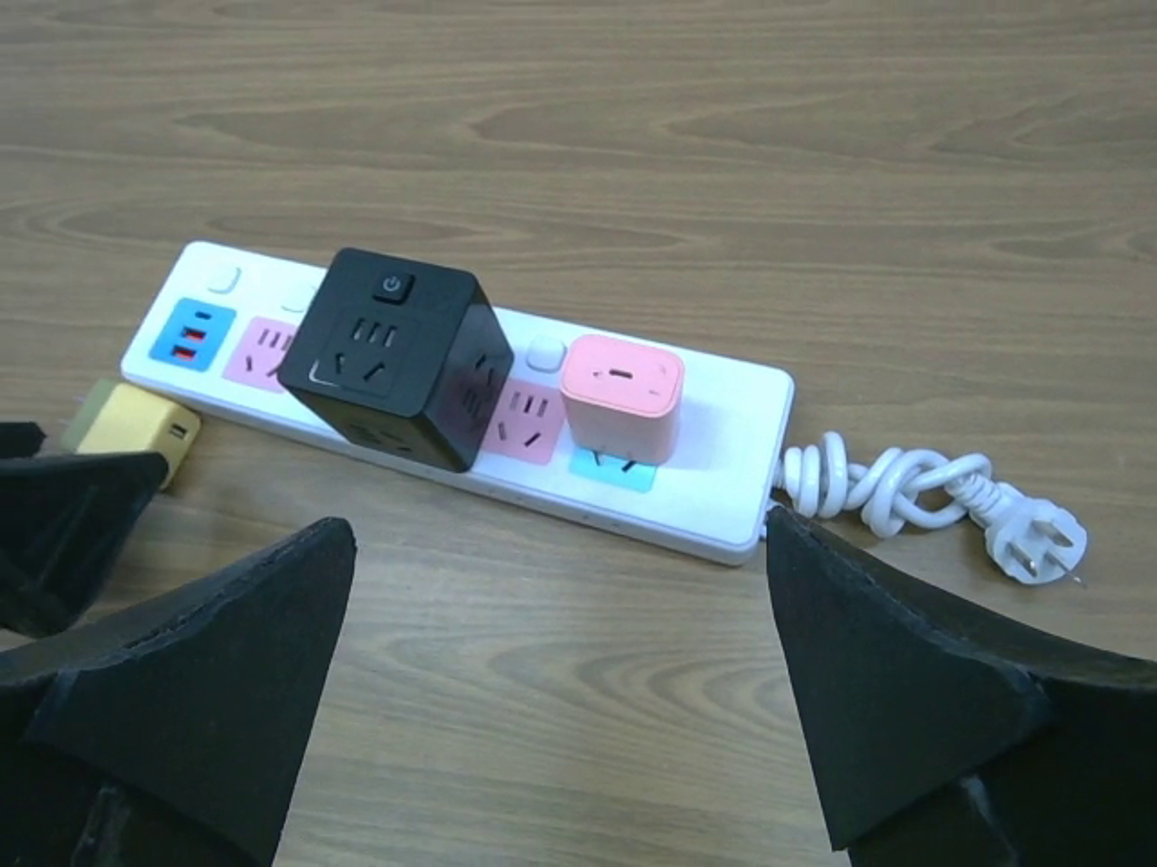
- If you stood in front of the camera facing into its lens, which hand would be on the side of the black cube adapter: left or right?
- Right.
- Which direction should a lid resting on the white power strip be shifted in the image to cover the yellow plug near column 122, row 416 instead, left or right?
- Left.
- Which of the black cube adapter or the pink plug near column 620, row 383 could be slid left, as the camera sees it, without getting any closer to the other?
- The black cube adapter.
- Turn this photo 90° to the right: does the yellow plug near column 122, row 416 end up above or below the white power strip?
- Above.
